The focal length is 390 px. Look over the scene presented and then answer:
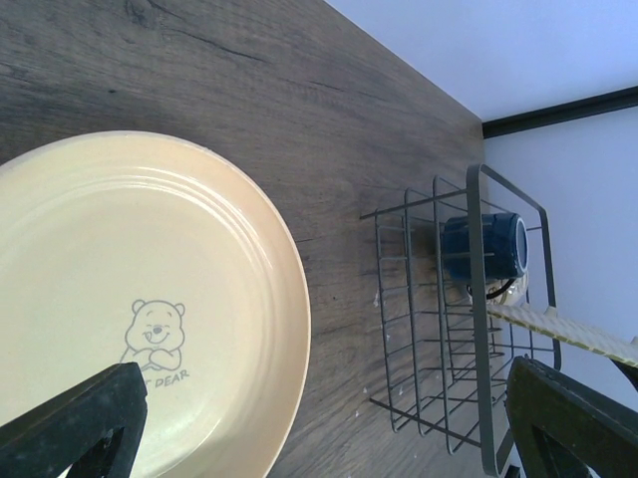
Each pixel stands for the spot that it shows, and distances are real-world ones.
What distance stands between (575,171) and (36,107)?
33.37 inches

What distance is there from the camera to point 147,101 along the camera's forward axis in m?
0.211

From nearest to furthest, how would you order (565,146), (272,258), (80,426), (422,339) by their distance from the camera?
1. (80,426)
2. (272,258)
3. (422,339)
4. (565,146)

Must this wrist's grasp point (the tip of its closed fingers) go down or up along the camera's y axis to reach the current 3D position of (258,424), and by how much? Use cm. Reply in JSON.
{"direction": "down", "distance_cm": 7.6}

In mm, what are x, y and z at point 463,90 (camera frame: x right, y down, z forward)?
(225, -245, 624)

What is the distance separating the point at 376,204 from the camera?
41.0 centimetres

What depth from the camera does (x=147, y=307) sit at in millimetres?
198

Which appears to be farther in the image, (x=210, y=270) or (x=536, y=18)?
(x=536, y=18)

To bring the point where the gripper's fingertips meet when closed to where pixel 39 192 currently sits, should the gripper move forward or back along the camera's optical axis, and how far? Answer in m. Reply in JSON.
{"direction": "forward", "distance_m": 0.057}

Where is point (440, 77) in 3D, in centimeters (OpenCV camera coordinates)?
(17.0, -24.1, 56.5)

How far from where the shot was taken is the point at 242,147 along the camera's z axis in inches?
10.45

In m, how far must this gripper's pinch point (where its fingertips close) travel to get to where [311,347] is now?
0.218

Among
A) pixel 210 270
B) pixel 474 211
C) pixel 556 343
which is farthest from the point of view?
pixel 556 343

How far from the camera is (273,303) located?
0.259 m

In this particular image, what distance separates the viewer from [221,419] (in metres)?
0.228

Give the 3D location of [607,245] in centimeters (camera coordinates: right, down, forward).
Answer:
(53.4, 0.6, 72.5)

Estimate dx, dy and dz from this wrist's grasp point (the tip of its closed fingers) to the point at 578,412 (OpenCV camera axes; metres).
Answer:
(0.045, -0.005, -0.027)

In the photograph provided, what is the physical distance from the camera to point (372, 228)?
401mm

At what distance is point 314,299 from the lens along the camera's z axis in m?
0.315

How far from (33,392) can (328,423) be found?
218 millimetres

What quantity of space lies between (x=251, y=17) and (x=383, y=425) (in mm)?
379

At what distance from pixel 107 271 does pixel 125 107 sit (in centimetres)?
8.6

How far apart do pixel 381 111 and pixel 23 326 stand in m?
0.381

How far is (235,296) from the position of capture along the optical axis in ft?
0.800

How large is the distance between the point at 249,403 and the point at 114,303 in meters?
0.106

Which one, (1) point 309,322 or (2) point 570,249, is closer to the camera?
(1) point 309,322
